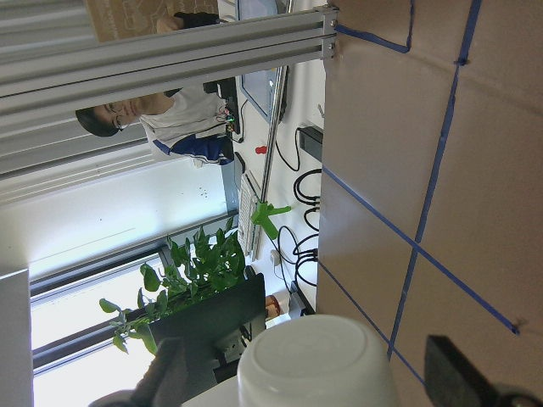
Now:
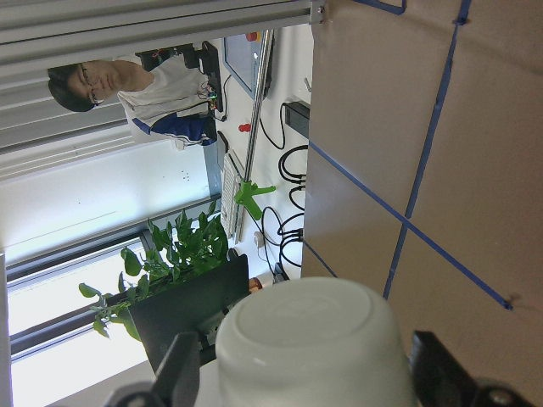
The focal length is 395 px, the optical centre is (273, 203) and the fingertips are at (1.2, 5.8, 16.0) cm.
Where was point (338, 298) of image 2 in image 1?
[339, 335]
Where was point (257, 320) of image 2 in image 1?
[271, 354]
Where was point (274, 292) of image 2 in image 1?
[286, 328]
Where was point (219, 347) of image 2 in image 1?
[240, 375]
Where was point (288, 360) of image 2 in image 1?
[295, 391]
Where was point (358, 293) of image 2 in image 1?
[355, 331]
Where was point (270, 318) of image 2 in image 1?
[280, 353]
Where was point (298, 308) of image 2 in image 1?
[304, 344]
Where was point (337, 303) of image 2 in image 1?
[337, 339]
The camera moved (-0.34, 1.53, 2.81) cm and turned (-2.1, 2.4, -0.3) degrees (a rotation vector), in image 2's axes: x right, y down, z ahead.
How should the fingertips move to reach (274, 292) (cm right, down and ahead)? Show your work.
Same point in image 1: (286, 328)
Lens distortion: small
Corrected for the turn = (286, 328) rotated by (2.1, -2.4, 0.3) degrees = (269, 312)
Shift in y = 312 - 292 = 20 px
Pixels from centre = 312 - 203 = 109 px
Depth = (focal length * move down - pixels from centre * move ahead) / shift = (395 * 1.53 - 109 * 2.81) / 20 = (604.35 - 306.29) / 20 = 298.06 / 20 = 14.9 cm
Right of the camera = (x - centre x) * depth / focal length = (274 - 273) * 14.9 / 395 = 0.0 cm
Down from the camera = (y - centre y) * depth / focal length = (292 - 203) * 14.9 / 395 = 3.4 cm
From the fingertips = (right, down, depth) - fingertips = (0.0, 3.4, 14.9) - (1.2, 5.8, 16.0) = (-1.2, -2.4, -1.1) cm
Is that point where the fingertips would close? no
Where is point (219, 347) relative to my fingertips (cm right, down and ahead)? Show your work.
Same point in image 1: (240, 375)
Lens distortion: small
Corrected for the turn = (240, 375) rotated by (2.1, -2.4, 0.3) degrees = (223, 359)
Shift in y = 359 - 347 = 12 px
Pixels from centre = 359 - 203 = 156 px
Depth = (focal length * move down - pixels from centre * move ahead) / shift = (395 * 1.53 - 156 * 2.81) / 12 = (604.35 - 438.36) / 12 = 165.99 / 12 = 13.8 cm
Right of the camera = (x - centre x) * depth / focal length = (219 - 273) * 13.8 / 395 = -1.9 cm
Down from the camera = (y - centre y) * depth / focal length = (347 - 203) * 13.8 / 395 = 5.0 cm
From the fingertips = (right, down, depth) - fingertips = (-1.9, 5.0, 13.8) - (1.2, 5.8, 16.0) = (-3.1, -0.8, -2.2) cm
Is that point where the fingertips would close? maybe
